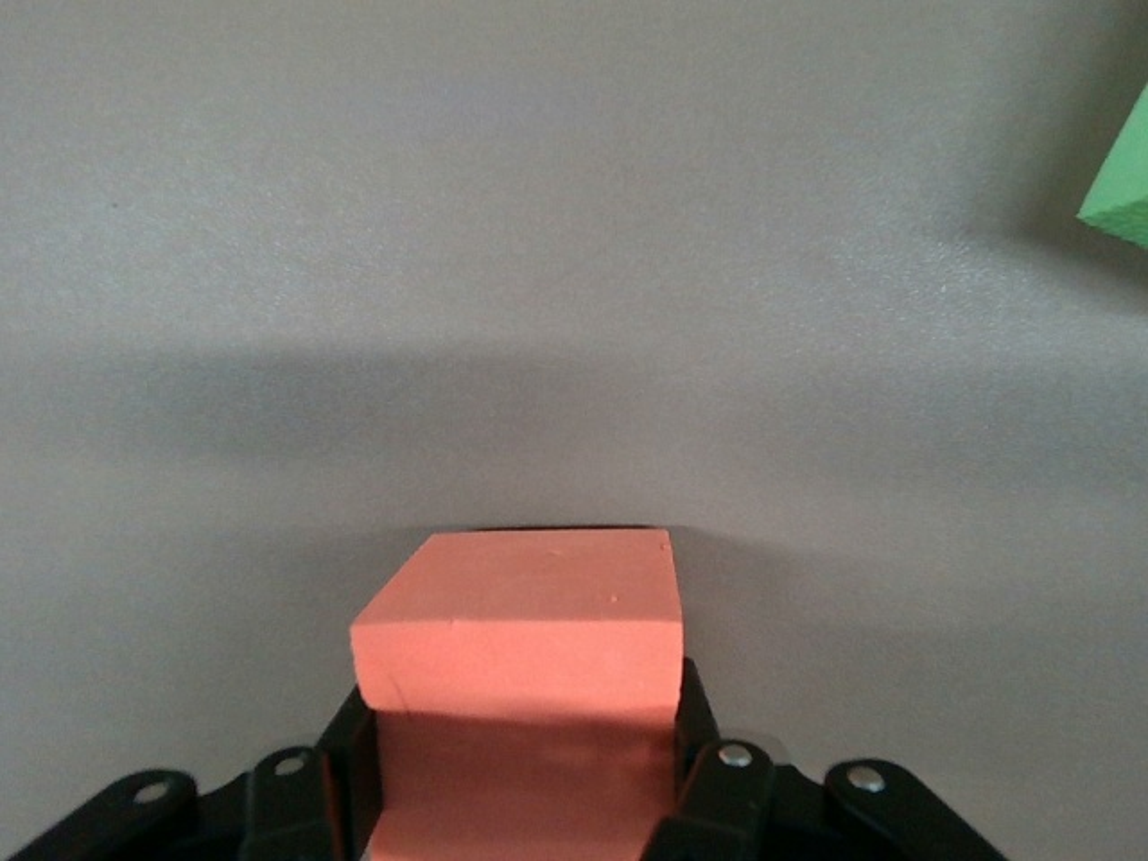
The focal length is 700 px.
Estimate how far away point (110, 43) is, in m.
0.188
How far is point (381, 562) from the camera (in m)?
0.200
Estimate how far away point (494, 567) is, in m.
0.154
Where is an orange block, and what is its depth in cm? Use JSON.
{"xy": [521, 653], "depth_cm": 12.4}
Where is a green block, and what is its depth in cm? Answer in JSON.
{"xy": [1114, 207], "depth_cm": 15.1}
